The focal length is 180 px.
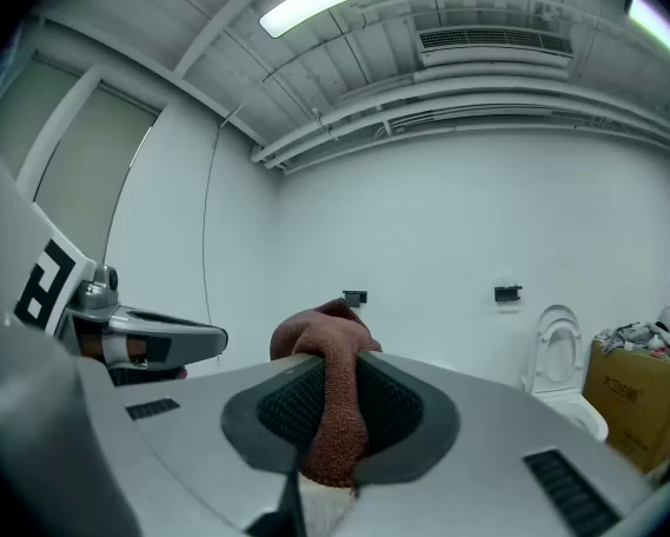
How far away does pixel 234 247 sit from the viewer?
1.679 metres

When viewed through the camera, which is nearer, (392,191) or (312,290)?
(392,191)

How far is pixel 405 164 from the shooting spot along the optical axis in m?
1.393

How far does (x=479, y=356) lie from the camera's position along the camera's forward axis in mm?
954

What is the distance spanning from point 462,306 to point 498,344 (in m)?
0.391

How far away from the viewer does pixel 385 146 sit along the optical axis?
1.510 metres

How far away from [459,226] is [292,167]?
1983 millimetres

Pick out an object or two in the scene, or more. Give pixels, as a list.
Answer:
- cloth [327, 406]

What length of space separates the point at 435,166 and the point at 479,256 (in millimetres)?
846

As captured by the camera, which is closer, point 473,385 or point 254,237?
point 473,385

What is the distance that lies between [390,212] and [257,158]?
1.604 meters

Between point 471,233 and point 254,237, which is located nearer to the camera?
point 471,233

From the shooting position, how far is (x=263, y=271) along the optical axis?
1964mm

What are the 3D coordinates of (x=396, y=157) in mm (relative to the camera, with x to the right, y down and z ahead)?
(568, -1055, 1443)

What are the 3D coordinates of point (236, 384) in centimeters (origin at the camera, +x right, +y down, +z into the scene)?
(-3.8, 4.4, 5.7)

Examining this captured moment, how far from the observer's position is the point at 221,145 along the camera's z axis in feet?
4.824

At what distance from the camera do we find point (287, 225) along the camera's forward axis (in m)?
2.000

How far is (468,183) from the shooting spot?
1.111m
